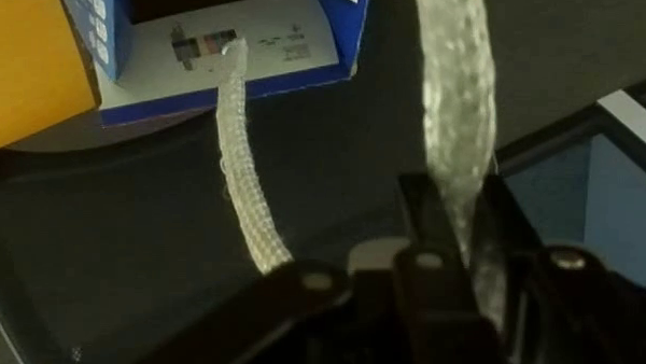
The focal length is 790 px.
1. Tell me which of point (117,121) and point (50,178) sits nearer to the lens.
point (117,121)
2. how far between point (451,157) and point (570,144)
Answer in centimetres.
about 270.4 centimetres
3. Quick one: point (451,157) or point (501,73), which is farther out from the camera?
point (501,73)
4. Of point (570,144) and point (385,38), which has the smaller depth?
point (385,38)
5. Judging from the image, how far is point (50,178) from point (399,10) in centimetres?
about 37.4 centimetres
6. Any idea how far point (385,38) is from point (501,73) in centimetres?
about 170.9 centimetres
